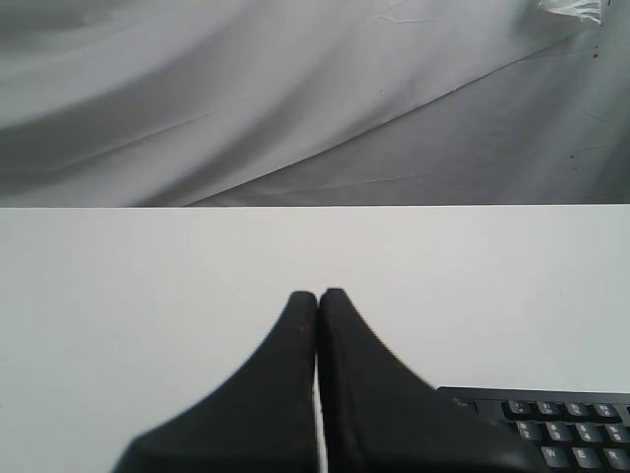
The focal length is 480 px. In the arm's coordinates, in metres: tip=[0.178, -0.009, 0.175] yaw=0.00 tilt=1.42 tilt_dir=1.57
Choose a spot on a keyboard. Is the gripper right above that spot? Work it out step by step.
Keyboard: at (562, 434)
Going straight down, the gripper lands: below the image
Offset right in the image: about 0.153 m
Offset up in the image: about 0.105 m
Image right, in the arm's axes = (cos(yaw), sin(yaw)) = (cos(0.00), sin(0.00)) = (1.000, 0.000)
Image up, in the arm's axes = (-sin(yaw), cos(yaw)) = (0.000, 1.000)
Move = offset right * image right + offset up * image up = 0.153 * (1.000, 0.000) + 0.105 * (0.000, 1.000) = (0.153, 0.105) m
New position = tip + move = (0.178, -0.009) + (0.153, 0.105) = (0.331, 0.096) m
Length of the move = sqrt(0.153^2 + 0.105^2) = 0.186 m
Lined up (within 0.02 m)? 0.186 >= 0.02, so no
